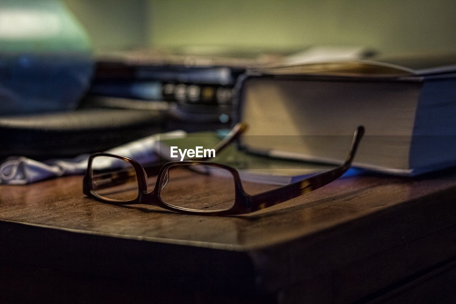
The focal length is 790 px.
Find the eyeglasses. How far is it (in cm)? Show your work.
Position in the image: (195, 184)
Edge pixels: (83, 184), (350, 166)
Span in pixels = sqrt((350 - 83)^2 + (184 - 166)^2) = 268 px
Actual span ≈ 18.7 cm
Distance = focal length * actual span / span in pixels = 790 * 18.7 / 268 = 55.1 cm
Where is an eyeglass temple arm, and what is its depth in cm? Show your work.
Position in the image: (306, 182)
Edge pixels: (252, 211), (364, 131)
Span in pixels = sqrt((364 - 252)^2 + (211 - 131)^2) = 138 px
Actual span ≈ 9.0 cm
Distance = focal length * actual span / span in pixels = 790 * 9.0 / 138 = 51.5 cm
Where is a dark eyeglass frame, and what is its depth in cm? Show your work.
Position in the image: (240, 193)
Edge pixels: (83, 189), (350, 166)
Span in pixels = sqrt((350 - 83)^2 + (189 - 166)^2) = 268 px
Actual span ≈ 17.5 cm
Distance = focal length * actual span / span in pixels = 790 * 17.5 / 268 = 51.6 cm
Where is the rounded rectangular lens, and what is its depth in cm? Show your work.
Position in the image: (198, 188)
Edge pixels: (161, 184), (234, 191)
Span in pixels = sqrt((234 - 161)^2 + (191 - 184)^2) = 73 px
Actual span ≈ 5.4 cm
Distance = focal length * actual span / span in pixels = 790 * 5.4 / 73 = 58.4 cm
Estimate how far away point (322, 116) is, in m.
0.645
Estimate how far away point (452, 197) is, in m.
0.554
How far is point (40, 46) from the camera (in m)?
0.742
